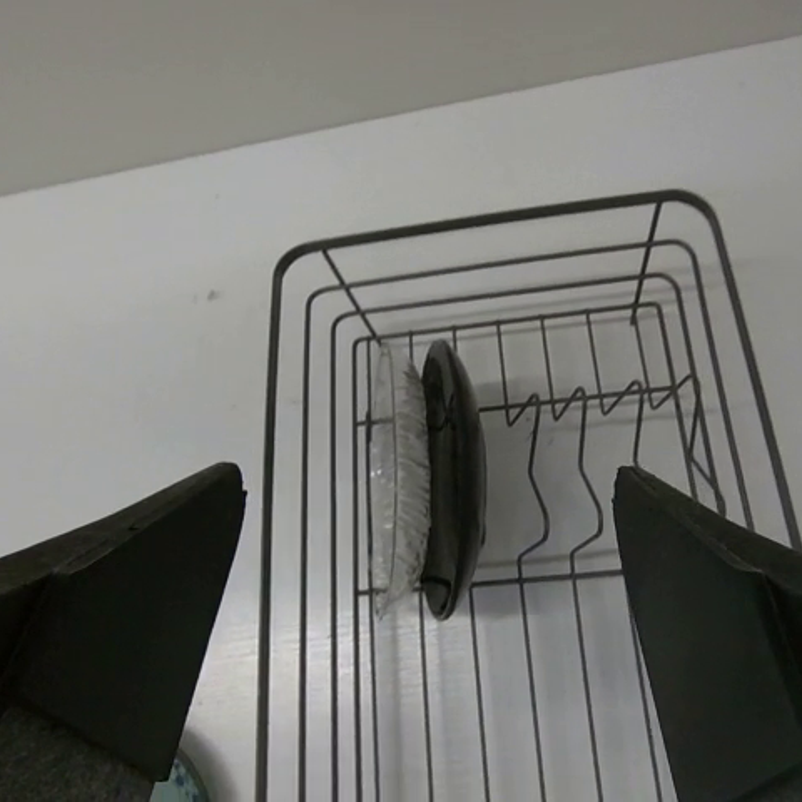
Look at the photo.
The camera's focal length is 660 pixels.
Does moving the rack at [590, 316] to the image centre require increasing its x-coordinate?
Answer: no
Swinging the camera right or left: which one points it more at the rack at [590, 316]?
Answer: right
